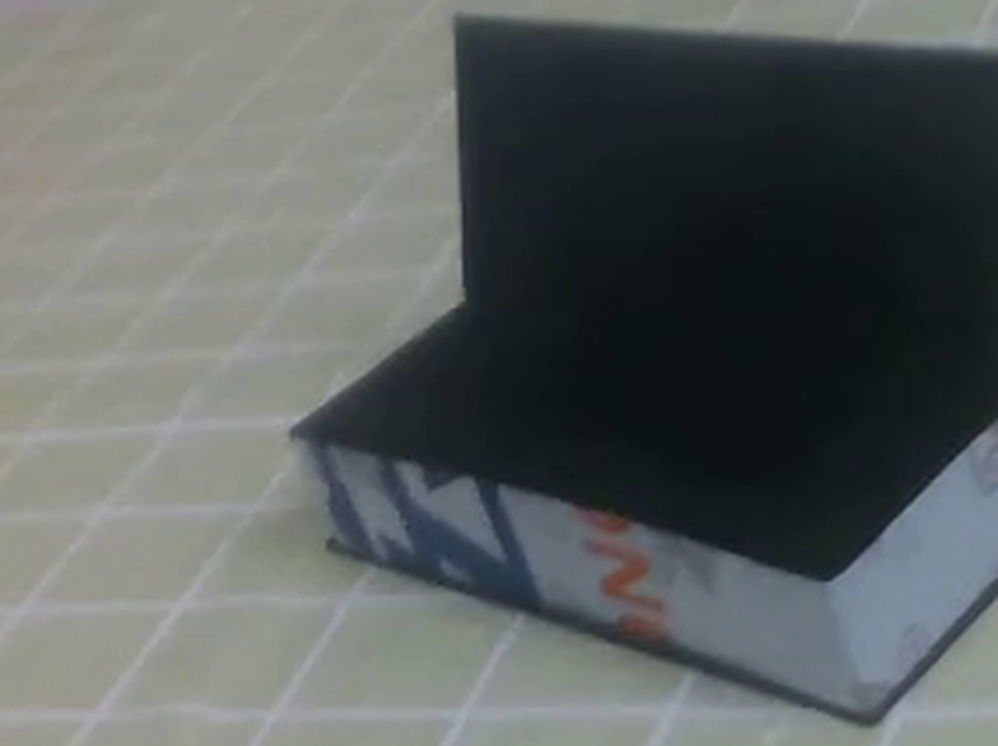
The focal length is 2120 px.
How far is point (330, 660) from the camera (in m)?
0.500
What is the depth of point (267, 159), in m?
0.780
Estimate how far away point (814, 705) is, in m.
0.435
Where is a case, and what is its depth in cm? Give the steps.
Pixel: (705, 387)
Edge pixels: (622, 642), (818, 42)
Span in pixels = sqrt((818 - 622)**2 + (642 - 42)**2) = 631 px
Actual span ~ 13.4 cm
Distance from the camera = focal length * actual span / span in pixels = 2120 * 13.4 / 631 = 45.0 cm
